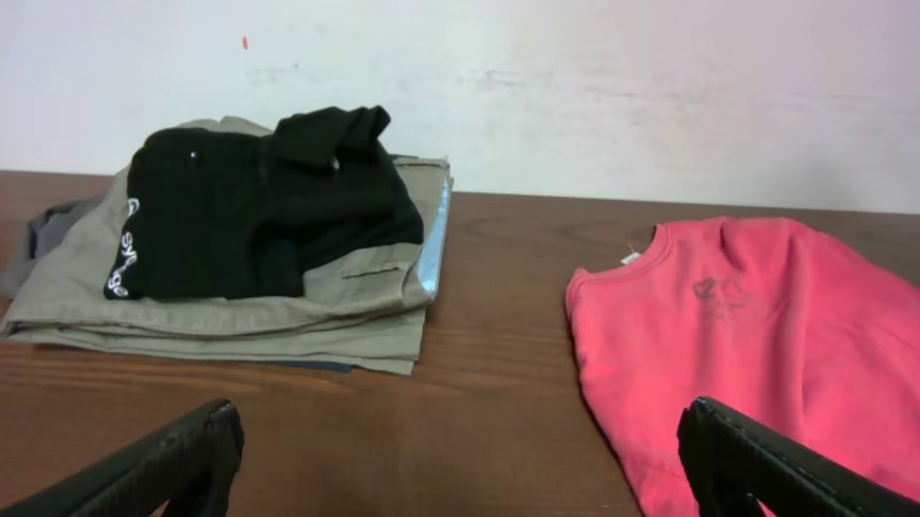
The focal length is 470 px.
**The distance from the gripper fingertips to the T-shirt at (752, 318) is what, in centimeters?**
The gap from the gripper tips to the T-shirt at (752, 318) is around 40.7 cm.

